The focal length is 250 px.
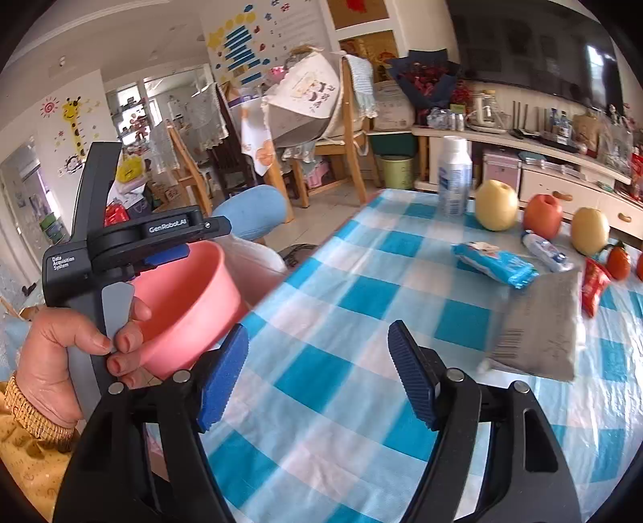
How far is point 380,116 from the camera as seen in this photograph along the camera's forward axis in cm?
131.4

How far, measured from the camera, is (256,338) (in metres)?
0.255

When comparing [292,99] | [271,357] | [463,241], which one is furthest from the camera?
[292,99]

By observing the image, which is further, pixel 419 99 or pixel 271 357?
pixel 419 99

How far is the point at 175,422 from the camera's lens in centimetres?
4.9

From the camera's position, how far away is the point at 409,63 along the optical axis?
1.020 m

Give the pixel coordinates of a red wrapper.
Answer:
(593,285)

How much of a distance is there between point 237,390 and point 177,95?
5742 millimetres

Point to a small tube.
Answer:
(547, 247)

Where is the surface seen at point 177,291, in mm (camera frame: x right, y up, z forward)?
(-245, -49, 380)

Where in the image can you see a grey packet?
[543,326]

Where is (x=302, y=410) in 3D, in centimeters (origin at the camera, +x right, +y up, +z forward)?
(-1.3, -12.5, 18.2)

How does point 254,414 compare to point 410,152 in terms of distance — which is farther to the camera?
point 410,152

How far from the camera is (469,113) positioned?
3.239 ft

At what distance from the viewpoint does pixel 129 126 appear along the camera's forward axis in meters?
2.582

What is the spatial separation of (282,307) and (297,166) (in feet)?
4.425

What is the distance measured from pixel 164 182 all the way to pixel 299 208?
245.3cm

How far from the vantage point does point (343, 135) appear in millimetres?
1216

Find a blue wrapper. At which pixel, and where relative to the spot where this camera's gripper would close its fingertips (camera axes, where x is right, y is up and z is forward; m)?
[492,263], offset (0.191, 0.036, 0.092)

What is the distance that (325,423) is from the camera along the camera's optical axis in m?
0.169

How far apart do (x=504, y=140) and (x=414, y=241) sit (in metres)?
1.156

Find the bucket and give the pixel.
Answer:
(189, 297)

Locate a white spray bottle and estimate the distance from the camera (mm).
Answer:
(454, 176), 330 mm
